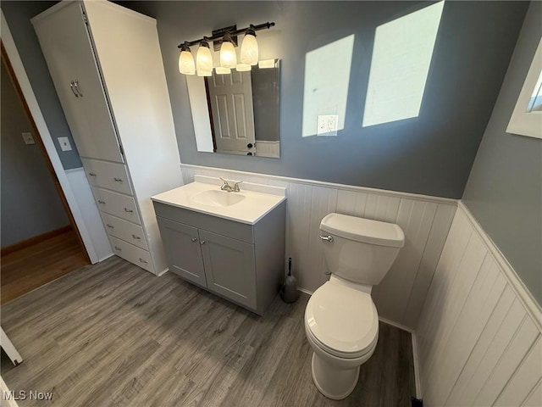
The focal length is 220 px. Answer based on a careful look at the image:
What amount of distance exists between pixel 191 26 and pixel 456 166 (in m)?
1.87

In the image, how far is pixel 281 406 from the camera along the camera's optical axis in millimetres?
1139

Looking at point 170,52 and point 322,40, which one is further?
point 170,52

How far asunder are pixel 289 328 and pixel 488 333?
1124 mm

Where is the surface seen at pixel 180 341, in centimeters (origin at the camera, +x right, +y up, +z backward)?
(-61, -93, -148)

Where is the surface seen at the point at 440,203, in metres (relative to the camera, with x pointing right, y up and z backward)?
(0.92, 0.00, -1.18)

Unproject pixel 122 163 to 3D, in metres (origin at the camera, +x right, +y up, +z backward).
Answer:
(-1.16, 0.31, -1.71)

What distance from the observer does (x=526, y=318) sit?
1.86 feet

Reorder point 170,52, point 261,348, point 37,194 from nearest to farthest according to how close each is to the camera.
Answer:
point 261,348 < point 170,52 < point 37,194

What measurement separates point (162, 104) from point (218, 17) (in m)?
0.80

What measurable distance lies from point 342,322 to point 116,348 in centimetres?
146

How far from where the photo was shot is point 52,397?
1.19m

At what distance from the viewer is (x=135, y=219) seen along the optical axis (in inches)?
75.0

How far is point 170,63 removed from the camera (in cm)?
175

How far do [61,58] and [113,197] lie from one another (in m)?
1.08

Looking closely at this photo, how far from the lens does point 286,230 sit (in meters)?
1.72

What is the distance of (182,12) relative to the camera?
1530 millimetres

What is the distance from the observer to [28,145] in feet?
8.04

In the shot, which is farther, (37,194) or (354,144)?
(37,194)

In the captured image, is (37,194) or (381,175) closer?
(381,175)

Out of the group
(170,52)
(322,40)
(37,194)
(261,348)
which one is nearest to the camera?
(322,40)

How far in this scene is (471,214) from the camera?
0.99 meters

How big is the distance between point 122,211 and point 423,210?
91.2 inches
